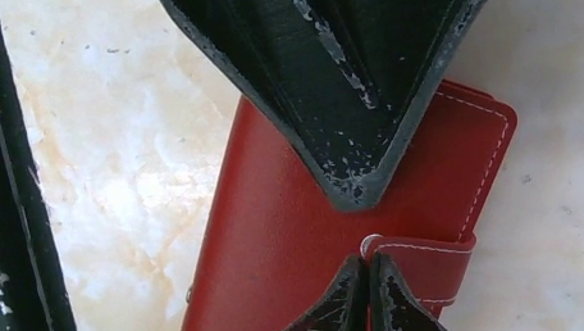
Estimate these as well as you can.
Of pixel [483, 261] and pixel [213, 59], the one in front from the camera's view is pixel [213, 59].
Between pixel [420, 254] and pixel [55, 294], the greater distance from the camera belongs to pixel [55, 294].
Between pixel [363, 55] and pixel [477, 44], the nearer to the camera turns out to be pixel [363, 55].
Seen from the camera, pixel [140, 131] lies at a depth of 18 cm.
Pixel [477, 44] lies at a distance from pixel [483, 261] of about 7 cm.
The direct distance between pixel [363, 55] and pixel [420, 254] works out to 6 cm.
